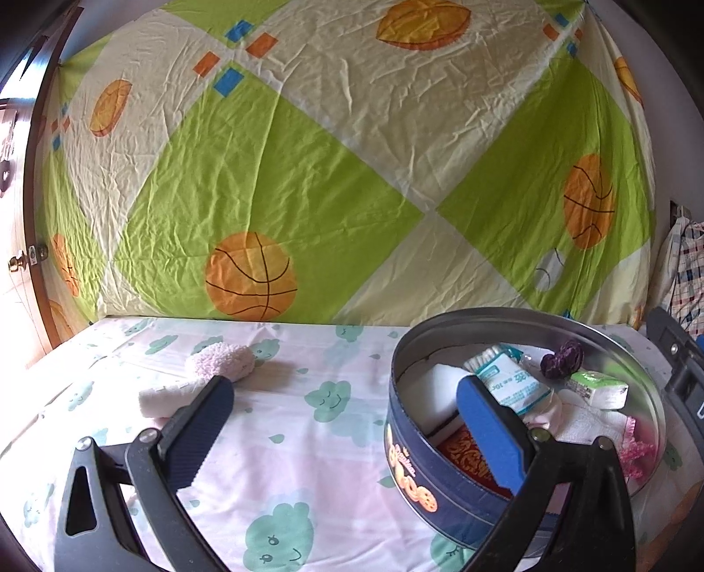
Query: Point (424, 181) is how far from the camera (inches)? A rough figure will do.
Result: Measured from the camera, point (424, 181) is 12 inches away.
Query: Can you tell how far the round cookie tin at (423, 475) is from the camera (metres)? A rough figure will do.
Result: The round cookie tin at (423, 475) has a depth from the camera of 0.12 metres.
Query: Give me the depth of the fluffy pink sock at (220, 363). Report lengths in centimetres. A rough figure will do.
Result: Relative to the camera, the fluffy pink sock at (220, 363) sits at a depth of 26 centimetres.
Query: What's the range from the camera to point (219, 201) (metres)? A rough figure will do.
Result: The depth of point (219, 201) is 0.32 metres.
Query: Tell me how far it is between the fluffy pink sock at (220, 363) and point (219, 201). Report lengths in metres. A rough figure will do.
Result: The vector from the fluffy pink sock at (220, 363) to point (219, 201) has a length of 0.22 metres.
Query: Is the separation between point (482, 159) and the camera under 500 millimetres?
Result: Yes.
